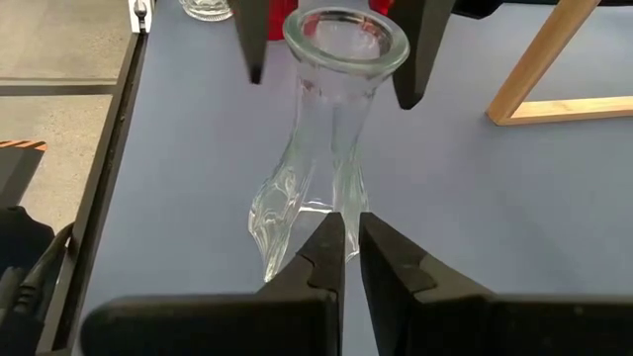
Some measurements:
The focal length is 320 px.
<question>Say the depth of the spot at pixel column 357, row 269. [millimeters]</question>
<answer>I'd estimate 184 mm.</answer>
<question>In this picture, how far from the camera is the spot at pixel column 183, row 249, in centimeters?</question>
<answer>17.8 cm or so.</answer>
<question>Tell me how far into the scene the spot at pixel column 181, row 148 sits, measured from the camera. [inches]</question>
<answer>I'd estimate 8.7 in.</answer>
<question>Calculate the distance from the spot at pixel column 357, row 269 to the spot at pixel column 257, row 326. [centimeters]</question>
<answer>Around 15.7 cm.</answer>
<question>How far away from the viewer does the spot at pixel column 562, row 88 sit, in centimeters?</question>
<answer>33.7 cm from the camera.</answer>
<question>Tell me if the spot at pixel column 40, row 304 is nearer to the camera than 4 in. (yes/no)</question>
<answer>No</answer>
